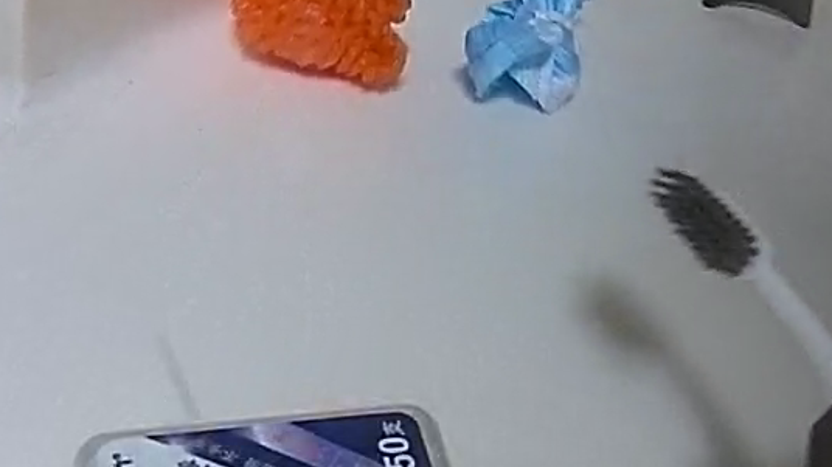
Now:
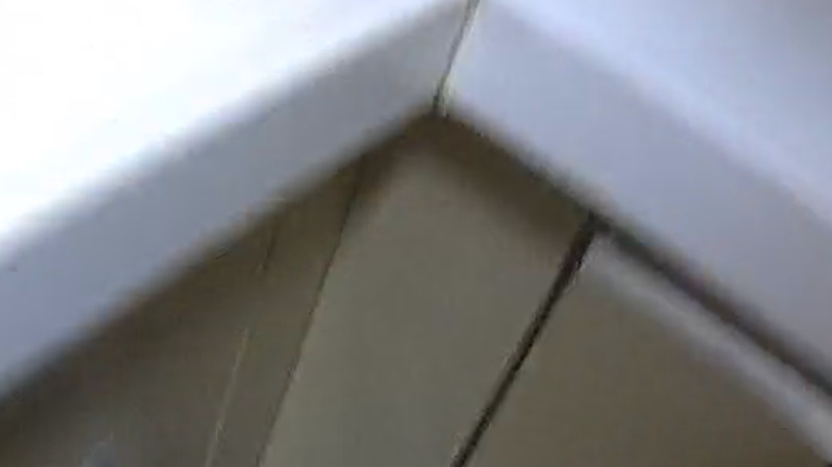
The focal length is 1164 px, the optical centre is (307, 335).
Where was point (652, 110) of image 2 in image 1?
out of view
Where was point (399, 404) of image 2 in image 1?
out of view
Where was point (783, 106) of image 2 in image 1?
out of view
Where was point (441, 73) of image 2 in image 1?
out of view
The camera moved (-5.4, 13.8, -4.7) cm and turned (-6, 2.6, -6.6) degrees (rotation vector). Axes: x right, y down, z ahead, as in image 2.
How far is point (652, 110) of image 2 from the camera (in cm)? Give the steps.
Same point in image 1: out of view, so can't triangulate
Estimated depth ≈ 26.3 cm
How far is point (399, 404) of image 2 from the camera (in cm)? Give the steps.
Same point in image 1: out of view, so can't triangulate
Estimated depth ≈ 40.2 cm
